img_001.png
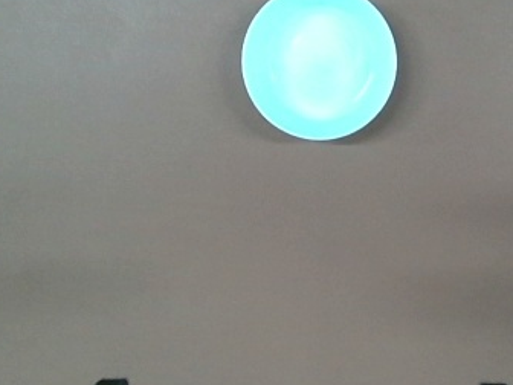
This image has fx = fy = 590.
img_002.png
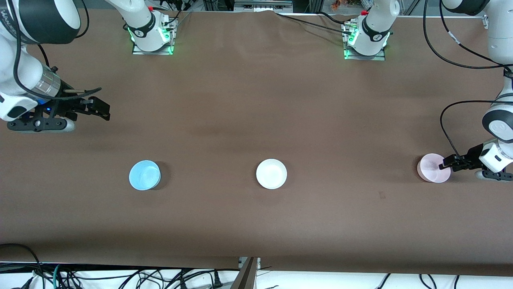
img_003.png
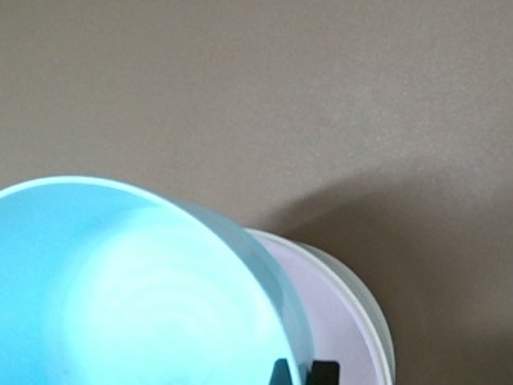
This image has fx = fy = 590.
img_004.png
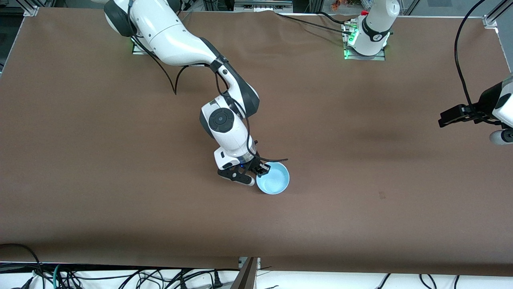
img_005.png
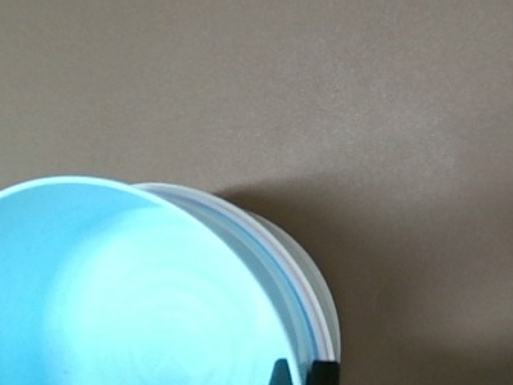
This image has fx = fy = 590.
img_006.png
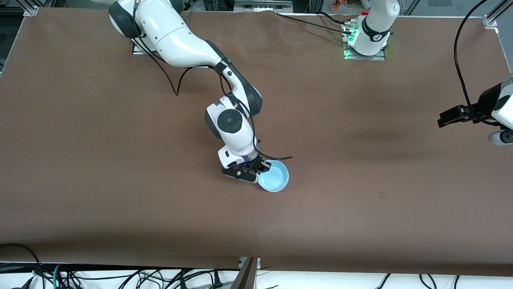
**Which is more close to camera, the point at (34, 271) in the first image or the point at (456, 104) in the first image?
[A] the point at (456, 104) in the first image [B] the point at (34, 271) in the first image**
[A] the point at (456, 104) in the first image

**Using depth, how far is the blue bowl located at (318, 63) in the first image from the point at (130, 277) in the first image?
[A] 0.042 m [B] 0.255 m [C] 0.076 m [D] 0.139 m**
[B] 0.255 m

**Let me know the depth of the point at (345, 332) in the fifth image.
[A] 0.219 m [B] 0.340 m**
[A] 0.219 m

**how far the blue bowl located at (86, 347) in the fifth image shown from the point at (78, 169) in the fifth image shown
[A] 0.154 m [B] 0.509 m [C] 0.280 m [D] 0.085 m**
[D] 0.085 m

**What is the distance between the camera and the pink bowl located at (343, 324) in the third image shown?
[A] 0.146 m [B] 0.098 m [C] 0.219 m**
[C] 0.219 m

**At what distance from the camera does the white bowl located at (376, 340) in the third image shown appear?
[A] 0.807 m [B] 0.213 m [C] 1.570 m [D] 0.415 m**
[B] 0.213 m

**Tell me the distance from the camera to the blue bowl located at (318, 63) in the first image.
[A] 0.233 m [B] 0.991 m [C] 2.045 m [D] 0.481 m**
[D] 0.481 m

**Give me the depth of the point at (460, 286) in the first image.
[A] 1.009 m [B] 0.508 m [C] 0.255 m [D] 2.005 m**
[B] 0.508 m

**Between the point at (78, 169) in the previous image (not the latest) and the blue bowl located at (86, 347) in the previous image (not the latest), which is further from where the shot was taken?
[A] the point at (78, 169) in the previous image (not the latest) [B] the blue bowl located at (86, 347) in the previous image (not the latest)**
[A] the point at (78, 169) in the previous image (not the latest)

